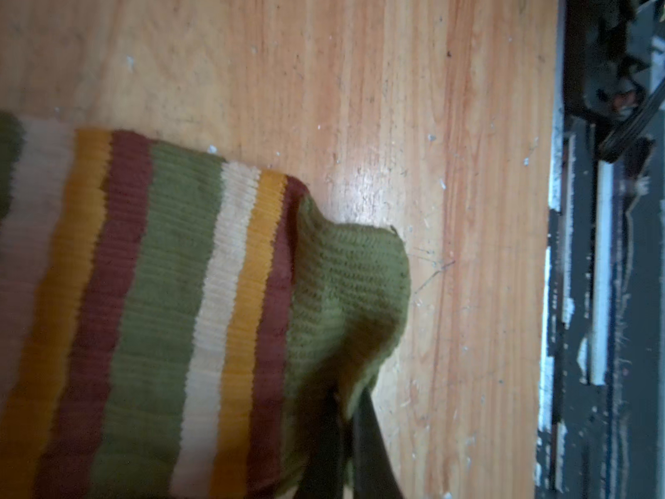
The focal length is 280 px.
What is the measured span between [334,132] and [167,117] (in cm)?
5.4

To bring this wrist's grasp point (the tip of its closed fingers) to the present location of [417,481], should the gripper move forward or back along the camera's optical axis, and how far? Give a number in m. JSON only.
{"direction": "forward", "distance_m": 0.023}

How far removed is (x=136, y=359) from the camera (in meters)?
0.083

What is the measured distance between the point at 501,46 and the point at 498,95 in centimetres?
2.3

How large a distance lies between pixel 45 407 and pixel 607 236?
0.263 metres

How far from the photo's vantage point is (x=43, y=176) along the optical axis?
76mm

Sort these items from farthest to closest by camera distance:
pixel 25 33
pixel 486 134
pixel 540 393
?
pixel 540 393 > pixel 486 134 > pixel 25 33

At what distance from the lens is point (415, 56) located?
0.115 m

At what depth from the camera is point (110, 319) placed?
0.080 m

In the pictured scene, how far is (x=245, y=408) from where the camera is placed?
0.093 m

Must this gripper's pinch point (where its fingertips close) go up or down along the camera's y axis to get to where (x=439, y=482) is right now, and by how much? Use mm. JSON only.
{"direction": "down", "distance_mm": 47}

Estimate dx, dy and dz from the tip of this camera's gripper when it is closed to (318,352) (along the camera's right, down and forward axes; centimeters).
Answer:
(-0.8, -1.6, 0.0)

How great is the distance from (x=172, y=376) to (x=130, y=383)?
1.0 centimetres

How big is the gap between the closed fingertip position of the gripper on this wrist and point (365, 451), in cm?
2.9

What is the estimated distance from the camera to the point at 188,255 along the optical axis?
0.282ft

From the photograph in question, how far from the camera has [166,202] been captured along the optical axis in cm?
8.3

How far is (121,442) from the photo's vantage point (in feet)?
0.269

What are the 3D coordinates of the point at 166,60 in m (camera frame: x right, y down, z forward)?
(-0.050, -0.054, 0.087)

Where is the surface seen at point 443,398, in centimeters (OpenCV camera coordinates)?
(4.9, 6.1, 12.3)

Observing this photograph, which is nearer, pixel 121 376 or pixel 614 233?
pixel 121 376

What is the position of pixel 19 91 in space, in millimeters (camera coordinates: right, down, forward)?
(-82, -39, 76)

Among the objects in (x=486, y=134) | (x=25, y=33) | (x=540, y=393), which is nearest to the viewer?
(x=25, y=33)

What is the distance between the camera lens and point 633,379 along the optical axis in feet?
0.558

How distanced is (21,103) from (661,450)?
0.363m

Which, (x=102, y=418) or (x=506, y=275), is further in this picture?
(x=506, y=275)

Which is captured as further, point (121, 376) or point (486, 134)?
point (486, 134)
